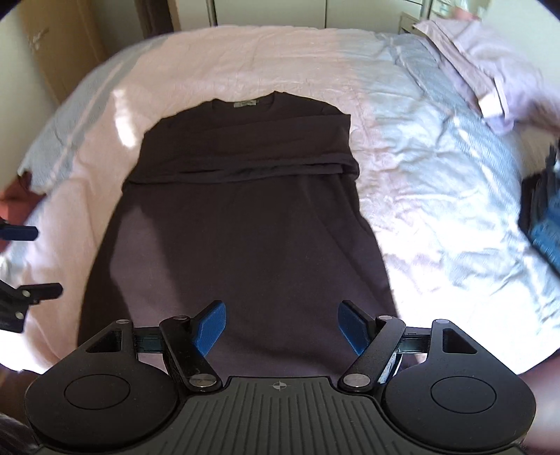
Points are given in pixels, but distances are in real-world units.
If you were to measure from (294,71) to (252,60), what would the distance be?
7.45 inches

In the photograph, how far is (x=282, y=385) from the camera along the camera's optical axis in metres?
0.056

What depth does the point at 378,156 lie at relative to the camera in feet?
1.621

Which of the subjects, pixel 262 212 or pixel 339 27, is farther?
pixel 339 27

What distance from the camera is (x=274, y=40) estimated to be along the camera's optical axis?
2.809 ft

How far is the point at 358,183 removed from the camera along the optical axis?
45.6cm

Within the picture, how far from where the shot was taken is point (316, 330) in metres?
0.341

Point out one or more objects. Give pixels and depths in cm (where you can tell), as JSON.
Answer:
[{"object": "dark brown long-sleeved shirt", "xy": [242, 224], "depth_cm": 41.9}, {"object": "lilac garment", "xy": [490, 77]}, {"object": "pale pink bedspread", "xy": [245, 60], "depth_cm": 75.3}]

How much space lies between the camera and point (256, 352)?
1.080 feet

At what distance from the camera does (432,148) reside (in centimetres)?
51.2

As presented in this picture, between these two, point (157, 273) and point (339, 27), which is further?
point (339, 27)

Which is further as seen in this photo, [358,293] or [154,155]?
[154,155]

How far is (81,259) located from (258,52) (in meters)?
0.905

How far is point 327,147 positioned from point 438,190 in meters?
0.243

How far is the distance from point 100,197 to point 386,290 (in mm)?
607

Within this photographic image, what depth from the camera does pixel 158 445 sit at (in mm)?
34

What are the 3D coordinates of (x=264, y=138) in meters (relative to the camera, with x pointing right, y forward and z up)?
(-0.042, 0.517, 0.224)

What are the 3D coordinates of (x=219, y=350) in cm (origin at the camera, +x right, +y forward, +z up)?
(-8.9, 33.2, -14.7)
